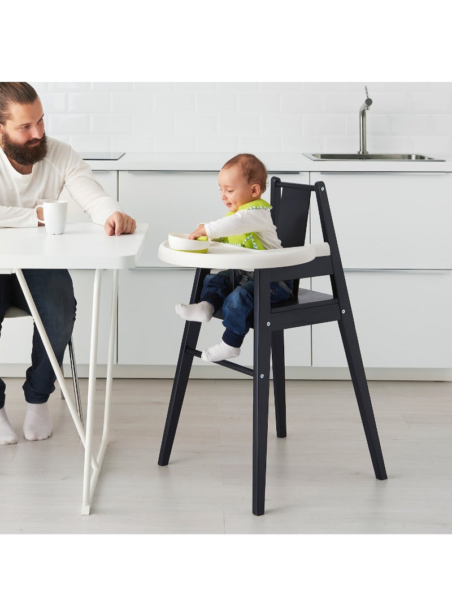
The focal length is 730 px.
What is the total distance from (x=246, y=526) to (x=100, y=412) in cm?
102

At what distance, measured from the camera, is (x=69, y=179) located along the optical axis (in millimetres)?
2547

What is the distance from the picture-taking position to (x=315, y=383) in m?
3.30

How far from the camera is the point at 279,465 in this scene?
2.43m

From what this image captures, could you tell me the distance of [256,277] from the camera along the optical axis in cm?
199

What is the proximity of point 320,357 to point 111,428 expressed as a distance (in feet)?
3.36

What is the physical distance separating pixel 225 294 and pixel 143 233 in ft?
1.03

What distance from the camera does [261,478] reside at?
2.06m

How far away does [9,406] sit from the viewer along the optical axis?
2928 mm

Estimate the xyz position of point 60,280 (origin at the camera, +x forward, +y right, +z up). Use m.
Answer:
(2.50, -0.57, 0.10)

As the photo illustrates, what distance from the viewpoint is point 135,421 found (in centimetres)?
280

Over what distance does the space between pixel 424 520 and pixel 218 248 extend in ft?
3.16

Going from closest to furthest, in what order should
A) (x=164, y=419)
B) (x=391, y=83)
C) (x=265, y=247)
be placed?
(x=265, y=247) < (x=164, y=419) < (x=391, y=83)

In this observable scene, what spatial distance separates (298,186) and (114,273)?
657 millimetres

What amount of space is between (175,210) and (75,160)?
0.66 meters

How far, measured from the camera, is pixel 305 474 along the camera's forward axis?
236 centimetres

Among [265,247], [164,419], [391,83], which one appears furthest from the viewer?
[391,83]

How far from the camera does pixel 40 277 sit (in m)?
2.46

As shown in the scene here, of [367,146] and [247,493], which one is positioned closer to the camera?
[247,493]

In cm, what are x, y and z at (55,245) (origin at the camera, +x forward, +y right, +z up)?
(197, -46, 17)

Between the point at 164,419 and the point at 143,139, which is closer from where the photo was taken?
the point at 164,419

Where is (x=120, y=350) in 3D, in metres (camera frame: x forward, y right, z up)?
(3.24, -0.47, -0.19)

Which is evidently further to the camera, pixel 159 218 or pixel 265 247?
pixel 159 218
